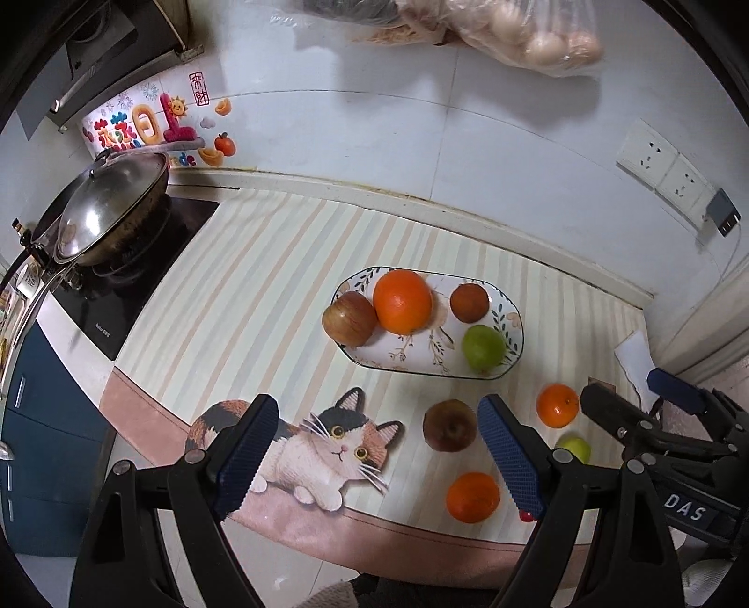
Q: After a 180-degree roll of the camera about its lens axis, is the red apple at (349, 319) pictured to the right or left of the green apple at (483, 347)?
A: Right
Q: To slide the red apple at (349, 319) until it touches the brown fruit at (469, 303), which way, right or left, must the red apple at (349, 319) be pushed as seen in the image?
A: Right
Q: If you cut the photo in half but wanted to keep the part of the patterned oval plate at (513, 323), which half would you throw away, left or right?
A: Left
